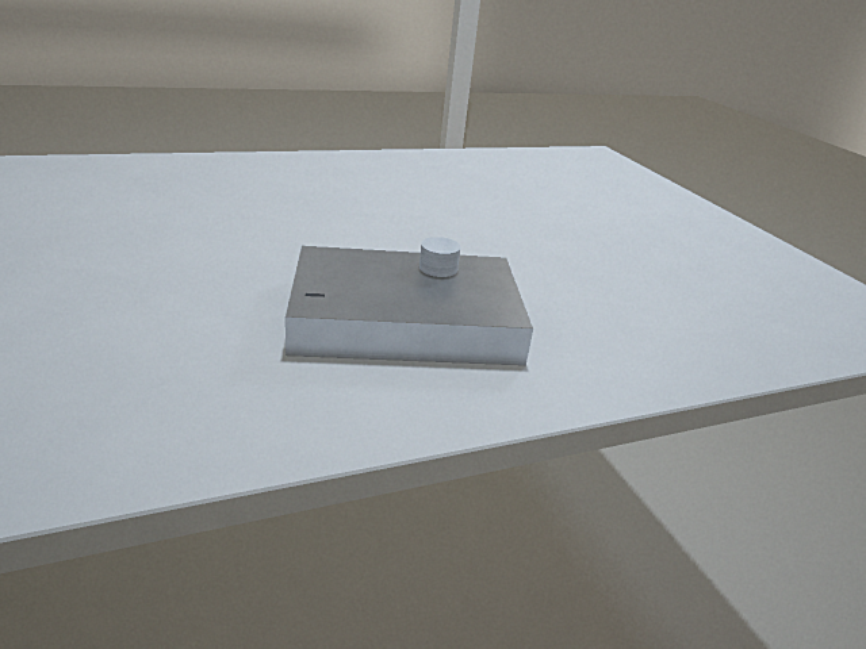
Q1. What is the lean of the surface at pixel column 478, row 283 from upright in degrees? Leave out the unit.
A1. 90

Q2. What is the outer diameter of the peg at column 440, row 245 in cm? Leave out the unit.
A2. 4.0

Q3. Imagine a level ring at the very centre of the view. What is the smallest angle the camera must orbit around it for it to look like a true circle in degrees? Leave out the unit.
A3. 59

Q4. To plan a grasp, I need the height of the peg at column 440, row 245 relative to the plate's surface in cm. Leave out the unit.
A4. 2.6

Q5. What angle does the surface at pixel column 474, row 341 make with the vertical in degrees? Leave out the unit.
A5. 0

